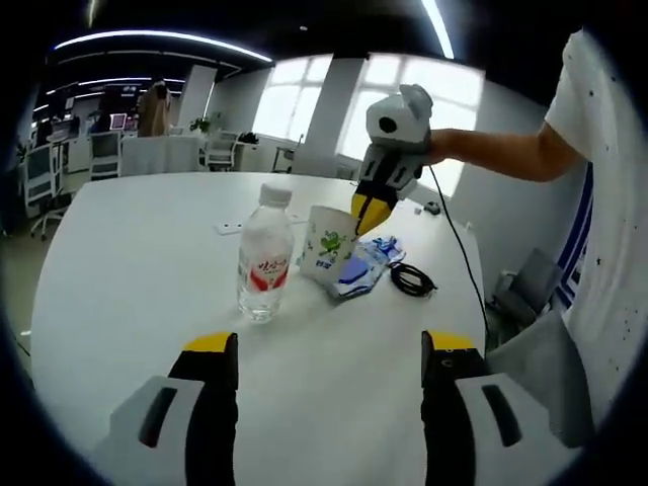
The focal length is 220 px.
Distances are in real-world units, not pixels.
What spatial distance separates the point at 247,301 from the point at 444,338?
21.7cm

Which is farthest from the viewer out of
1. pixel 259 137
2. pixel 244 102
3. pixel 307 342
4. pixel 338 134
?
pixel 244 102

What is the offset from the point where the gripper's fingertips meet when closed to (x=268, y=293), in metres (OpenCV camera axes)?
(-0.068, 0.010, 0.110)

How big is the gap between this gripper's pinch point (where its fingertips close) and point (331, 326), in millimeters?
183

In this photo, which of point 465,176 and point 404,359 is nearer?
point 404,359

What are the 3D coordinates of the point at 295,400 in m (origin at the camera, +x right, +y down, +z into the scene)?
(-0.036, 0.165, 0.174)

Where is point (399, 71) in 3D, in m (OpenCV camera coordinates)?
(0.951, -2.323, 2.116)

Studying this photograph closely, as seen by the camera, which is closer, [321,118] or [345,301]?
[345,301]

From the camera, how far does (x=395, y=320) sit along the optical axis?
1.117 feet

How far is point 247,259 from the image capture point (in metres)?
0.213

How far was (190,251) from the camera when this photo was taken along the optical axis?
1.101 feet

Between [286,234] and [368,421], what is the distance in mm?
225

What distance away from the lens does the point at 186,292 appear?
0.253 metres

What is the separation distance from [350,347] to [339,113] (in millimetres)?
3198

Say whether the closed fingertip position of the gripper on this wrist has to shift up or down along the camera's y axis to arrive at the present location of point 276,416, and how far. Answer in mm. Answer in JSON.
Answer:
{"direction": "down", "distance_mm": 121}

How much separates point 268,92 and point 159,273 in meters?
4.753

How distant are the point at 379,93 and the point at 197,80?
185.38 inches

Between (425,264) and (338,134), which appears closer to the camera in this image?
(425,264)

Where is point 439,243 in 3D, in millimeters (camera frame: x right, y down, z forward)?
(503, 11, 886)

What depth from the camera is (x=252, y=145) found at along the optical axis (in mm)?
3038

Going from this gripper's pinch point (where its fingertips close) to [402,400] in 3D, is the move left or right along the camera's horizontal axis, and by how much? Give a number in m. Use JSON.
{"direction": "right", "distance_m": 0.091}

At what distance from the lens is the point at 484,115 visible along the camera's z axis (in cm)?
165.0

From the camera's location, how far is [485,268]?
197.2 cm

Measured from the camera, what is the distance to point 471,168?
1894 millimetres

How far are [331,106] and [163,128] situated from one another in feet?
7.813

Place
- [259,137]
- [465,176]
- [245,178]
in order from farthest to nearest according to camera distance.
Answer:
[259,137] → [465,176] → [245,178]

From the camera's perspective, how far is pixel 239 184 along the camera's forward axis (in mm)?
790
